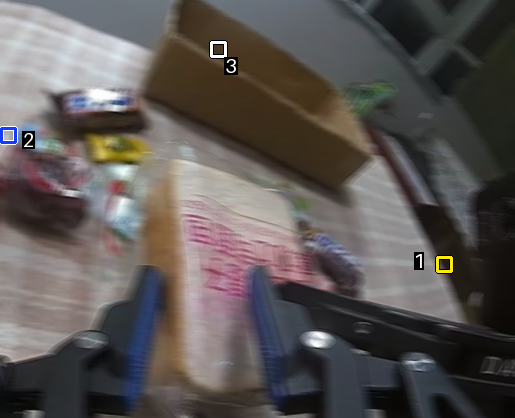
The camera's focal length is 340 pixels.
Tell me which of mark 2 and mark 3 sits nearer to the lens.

mark 2

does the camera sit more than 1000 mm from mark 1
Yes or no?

yes

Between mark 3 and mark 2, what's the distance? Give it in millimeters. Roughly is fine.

304 mm

